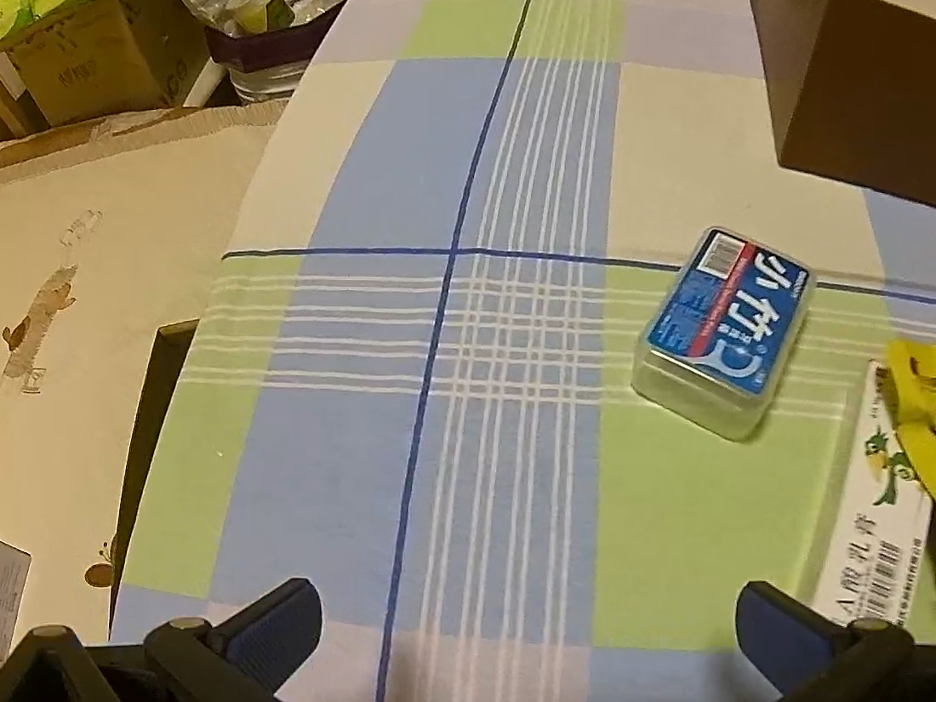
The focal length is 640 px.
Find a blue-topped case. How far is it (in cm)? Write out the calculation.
Location: (724, 339)
Opposite edges: (664, 301), (787, 362)
Apparent size = sqrt((787 - 664)**2 + (362 - 301)**2) = 137 px
Actual size ~ 5.4 cm
Depth = focal length * actual size / apparent size = 640 * 5.4 / 137 = 25.2 cm
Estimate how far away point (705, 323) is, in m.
0.237
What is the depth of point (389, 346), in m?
0.271
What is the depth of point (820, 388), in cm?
25.8
